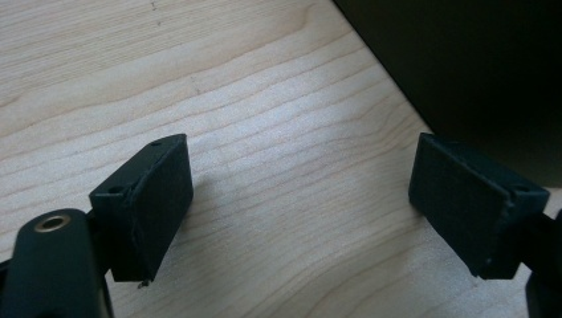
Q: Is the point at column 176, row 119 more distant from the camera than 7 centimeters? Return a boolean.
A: True
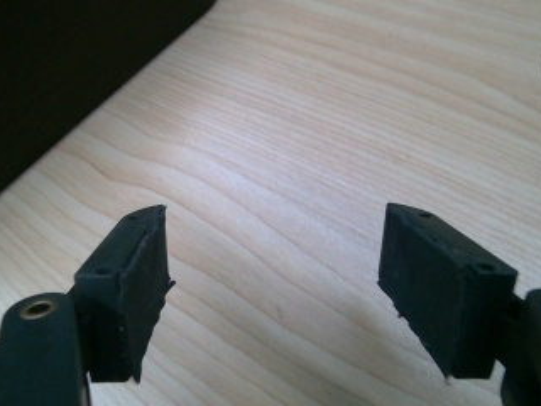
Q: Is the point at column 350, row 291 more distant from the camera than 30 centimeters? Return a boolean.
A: False
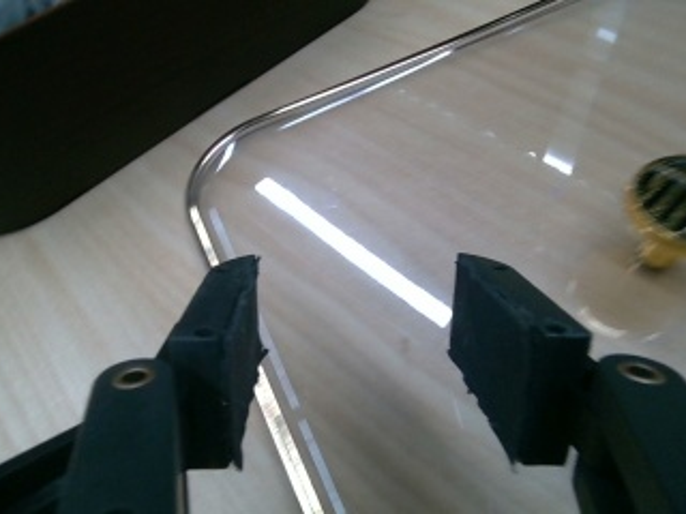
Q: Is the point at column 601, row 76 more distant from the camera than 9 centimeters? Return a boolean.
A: True
